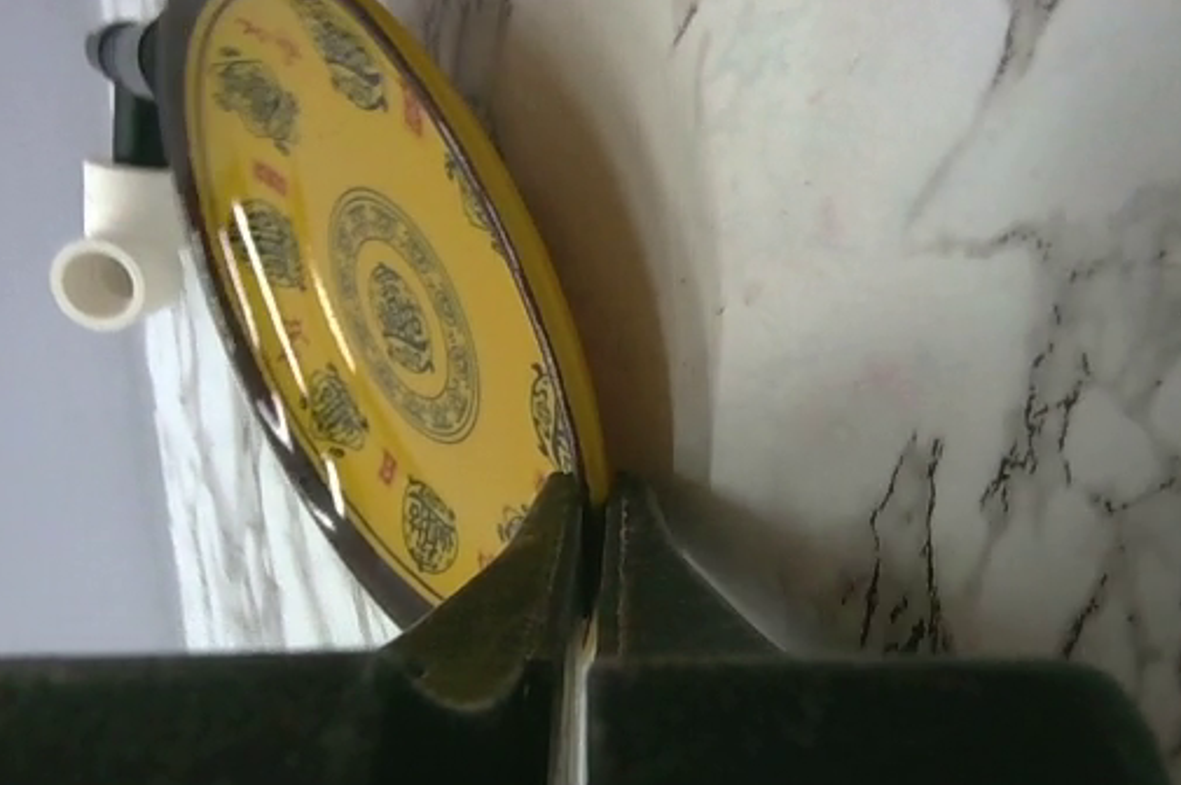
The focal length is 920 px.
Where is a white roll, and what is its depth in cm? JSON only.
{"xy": [113, 276], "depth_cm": 33.1}
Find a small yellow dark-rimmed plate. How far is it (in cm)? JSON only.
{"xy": [380, 272], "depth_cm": 18.4}
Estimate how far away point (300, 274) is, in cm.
20.7
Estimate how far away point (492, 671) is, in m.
0.07
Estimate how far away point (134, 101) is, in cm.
32.5
